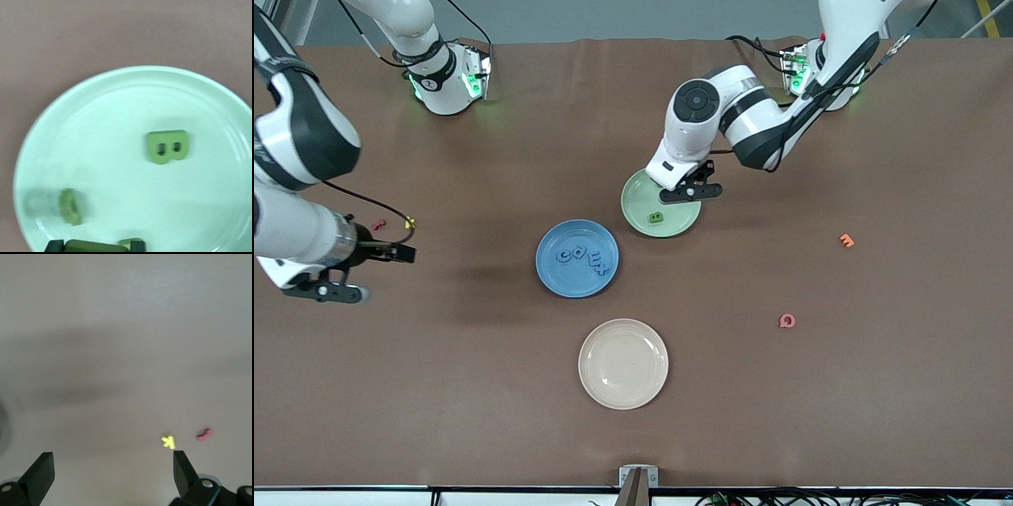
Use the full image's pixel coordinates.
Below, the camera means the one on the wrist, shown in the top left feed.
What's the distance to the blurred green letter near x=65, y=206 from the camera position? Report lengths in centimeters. 25.9 cm
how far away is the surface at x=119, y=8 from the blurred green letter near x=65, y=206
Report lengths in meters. 0.156 m
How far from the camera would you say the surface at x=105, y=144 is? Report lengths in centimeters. 25.7 cm
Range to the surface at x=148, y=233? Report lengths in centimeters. 27.5 cm
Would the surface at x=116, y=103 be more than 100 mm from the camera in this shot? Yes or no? yes
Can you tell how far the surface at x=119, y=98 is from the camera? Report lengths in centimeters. 24.6 cm
